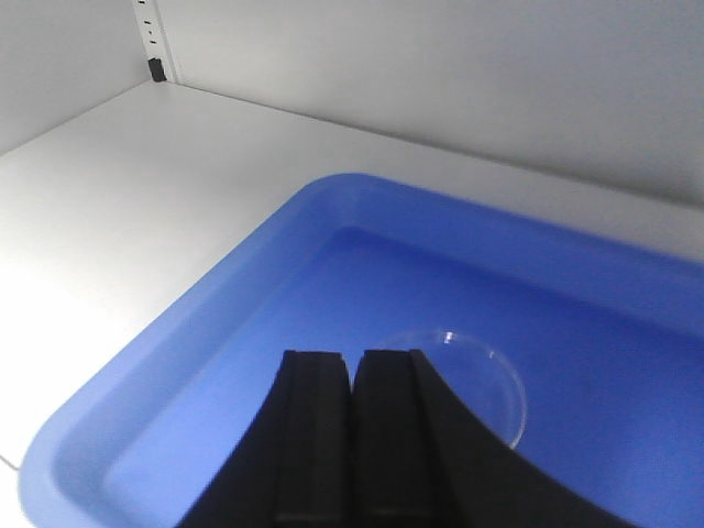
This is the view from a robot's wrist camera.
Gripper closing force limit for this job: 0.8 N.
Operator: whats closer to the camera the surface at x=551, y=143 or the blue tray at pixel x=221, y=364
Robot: Going with the blue tray at pixel x=221, y=364.
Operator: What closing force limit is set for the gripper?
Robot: The gripper's closing force limit is 0.8 N.
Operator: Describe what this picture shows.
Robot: Two dark gripper fingers reach over a blue tray on a white shelf, with a clear object with a round rim partly hidden behind them.
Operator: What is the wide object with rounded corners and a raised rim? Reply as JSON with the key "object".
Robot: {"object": "blue tray"}
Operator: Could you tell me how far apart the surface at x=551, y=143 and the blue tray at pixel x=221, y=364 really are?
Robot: Approximately 28.2 cm.
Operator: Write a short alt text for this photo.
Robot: A dark gripper above a blue tray that holds a clear, round-rimmed object.
